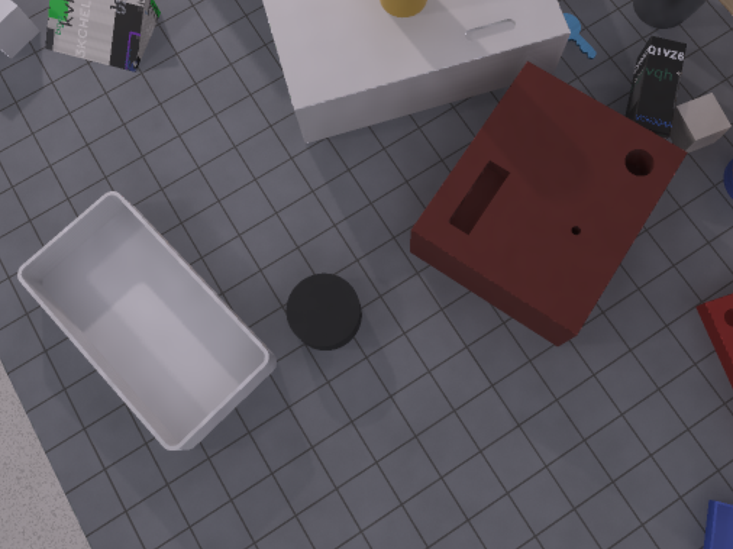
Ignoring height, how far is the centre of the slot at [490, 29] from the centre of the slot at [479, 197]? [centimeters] 12.2 cm.
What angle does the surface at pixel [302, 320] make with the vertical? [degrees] 90 degrees.
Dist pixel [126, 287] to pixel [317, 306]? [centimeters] 14.0 cm.
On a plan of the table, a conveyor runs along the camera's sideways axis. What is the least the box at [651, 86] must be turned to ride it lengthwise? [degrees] 74 degrees.
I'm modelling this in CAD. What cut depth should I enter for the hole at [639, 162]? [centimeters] 2.5 cm.
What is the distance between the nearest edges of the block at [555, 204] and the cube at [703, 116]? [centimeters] 2.7 cm.
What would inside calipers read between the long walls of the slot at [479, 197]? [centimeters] 1.6 cm.
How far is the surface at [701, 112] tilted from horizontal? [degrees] 0 degrees.
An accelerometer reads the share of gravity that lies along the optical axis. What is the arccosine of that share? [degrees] 13 degrees.
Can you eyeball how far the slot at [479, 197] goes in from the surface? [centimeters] 1.3 cm.
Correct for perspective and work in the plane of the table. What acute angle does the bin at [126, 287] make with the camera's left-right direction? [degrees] 46 degrees.
